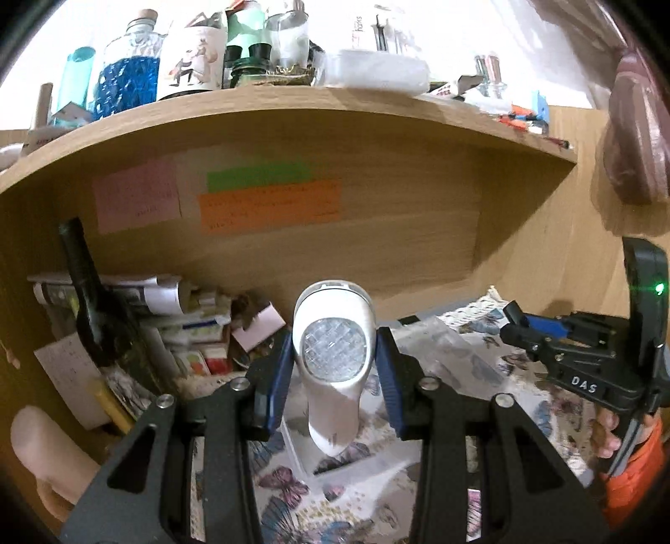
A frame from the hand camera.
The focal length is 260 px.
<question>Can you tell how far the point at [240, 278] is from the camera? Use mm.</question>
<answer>About 377mm</answer>
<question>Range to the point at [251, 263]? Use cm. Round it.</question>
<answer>About 37cm</answer>
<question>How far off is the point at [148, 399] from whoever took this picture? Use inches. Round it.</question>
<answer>About 7in</answer>
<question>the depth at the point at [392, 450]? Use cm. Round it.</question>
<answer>About 24cm</answer>
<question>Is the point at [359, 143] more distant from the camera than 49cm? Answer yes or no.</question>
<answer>No</answer>
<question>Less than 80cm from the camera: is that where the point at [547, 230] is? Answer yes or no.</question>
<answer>Yes</answer>
